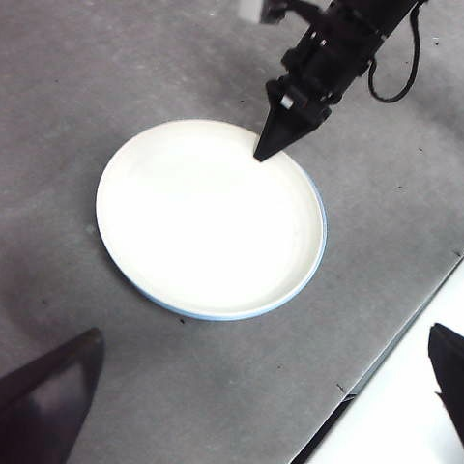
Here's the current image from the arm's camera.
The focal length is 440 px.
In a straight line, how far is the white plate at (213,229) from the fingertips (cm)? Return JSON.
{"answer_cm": 31.7}
